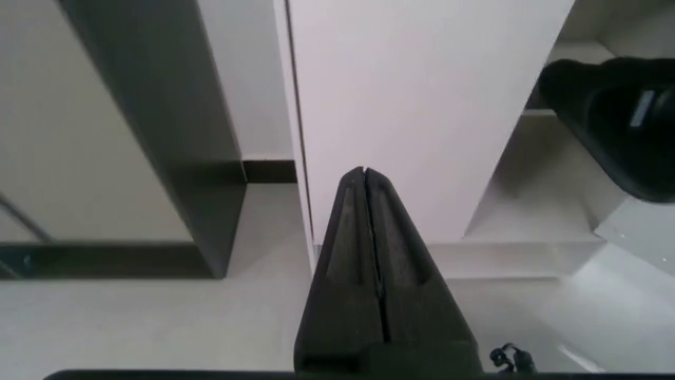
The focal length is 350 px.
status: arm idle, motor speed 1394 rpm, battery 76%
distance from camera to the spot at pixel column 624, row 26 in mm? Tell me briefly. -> About 416 mm.
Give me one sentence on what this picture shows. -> A black gripper with its fingers together is pointed at white and grey furniture panels on a pale floor, with open shelving on the right and a small black object near the bottom.
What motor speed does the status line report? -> 1394 rpm
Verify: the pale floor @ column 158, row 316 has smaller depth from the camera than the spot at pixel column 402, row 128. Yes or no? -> no
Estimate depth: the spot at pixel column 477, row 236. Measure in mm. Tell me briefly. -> It's about 451 mm away.
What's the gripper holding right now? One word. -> Nothing
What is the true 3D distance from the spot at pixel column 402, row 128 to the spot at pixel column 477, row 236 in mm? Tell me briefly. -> I'd say 214 mm.
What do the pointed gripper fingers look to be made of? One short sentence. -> They look like black plastic.
